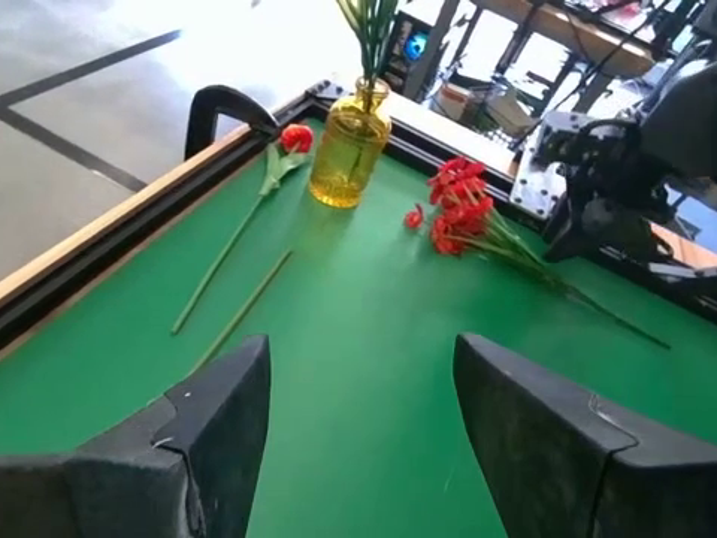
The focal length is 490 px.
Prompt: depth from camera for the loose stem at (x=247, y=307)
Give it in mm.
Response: 387 mm

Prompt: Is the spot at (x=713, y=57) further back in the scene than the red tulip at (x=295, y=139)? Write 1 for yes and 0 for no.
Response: 0

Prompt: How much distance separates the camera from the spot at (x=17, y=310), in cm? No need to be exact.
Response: 30 cm

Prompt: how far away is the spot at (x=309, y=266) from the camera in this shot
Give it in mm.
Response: 445 mm

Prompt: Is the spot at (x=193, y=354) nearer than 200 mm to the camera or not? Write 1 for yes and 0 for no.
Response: 0

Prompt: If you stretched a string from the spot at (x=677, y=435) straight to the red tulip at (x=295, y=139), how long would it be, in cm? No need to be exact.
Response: 51 cm

